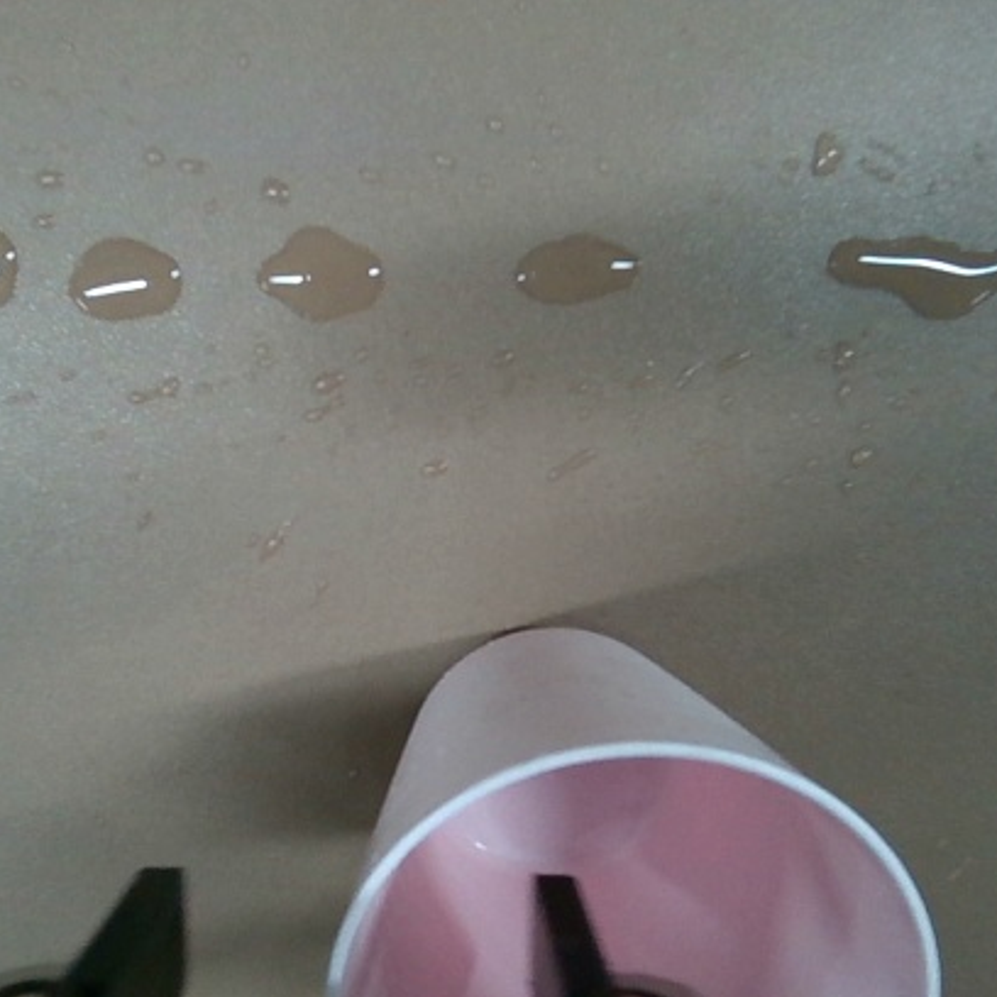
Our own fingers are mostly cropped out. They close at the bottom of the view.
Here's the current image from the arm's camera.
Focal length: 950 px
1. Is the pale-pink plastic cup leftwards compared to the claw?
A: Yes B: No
B
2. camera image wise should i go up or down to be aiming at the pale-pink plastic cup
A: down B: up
B
